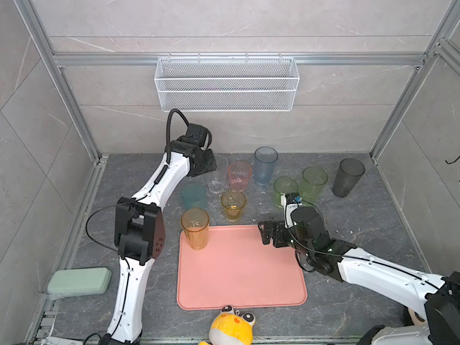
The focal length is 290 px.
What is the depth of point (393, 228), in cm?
101.4
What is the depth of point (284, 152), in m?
1.251
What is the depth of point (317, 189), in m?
1.002
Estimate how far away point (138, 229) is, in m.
0.629
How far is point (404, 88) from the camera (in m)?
1.040
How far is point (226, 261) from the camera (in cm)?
92.5
